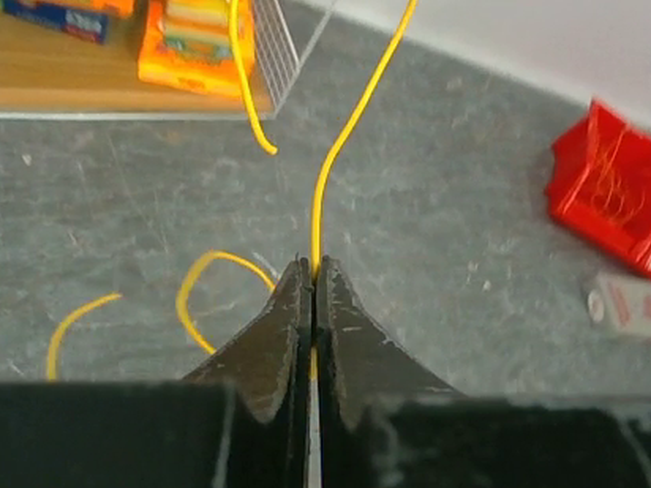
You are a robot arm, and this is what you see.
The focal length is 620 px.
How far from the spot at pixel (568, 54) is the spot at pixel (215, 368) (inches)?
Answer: It comes to 36.0 in.
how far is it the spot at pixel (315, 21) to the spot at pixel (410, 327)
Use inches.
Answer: Somewhere around 15.6 in.
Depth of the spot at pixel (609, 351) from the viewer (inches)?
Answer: Close to 26.7 in.
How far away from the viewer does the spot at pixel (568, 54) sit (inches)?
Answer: Roughly 34.4 in from the viewpoint.
